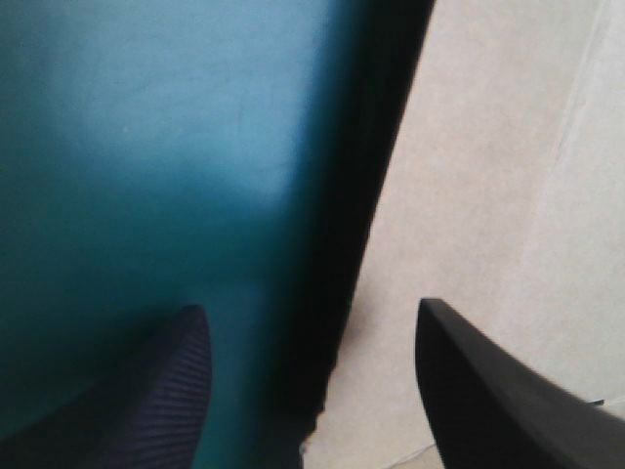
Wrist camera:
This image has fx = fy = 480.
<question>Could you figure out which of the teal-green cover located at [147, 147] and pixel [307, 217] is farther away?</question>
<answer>pixel [307, 217]</answer>
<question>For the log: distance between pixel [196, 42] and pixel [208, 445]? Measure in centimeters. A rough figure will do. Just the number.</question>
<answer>11</answer>
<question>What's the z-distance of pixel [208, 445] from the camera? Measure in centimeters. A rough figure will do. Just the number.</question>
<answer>14</answer>
